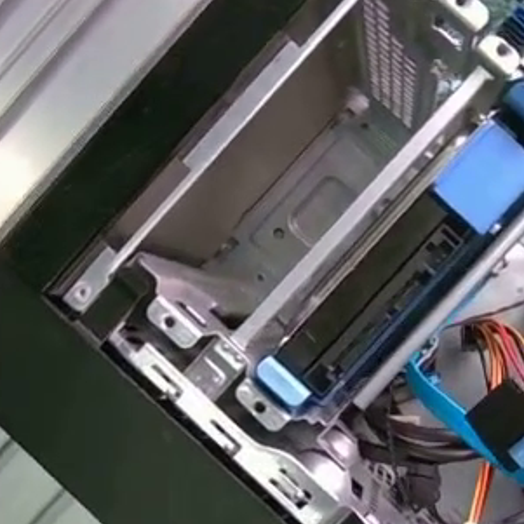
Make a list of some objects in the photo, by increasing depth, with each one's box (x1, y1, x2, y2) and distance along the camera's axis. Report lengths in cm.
- blue plastic latch: [256, 357, 312, 409], 19.7 cm
- black cable: [357, 439, 480, 467], 29.8 cm

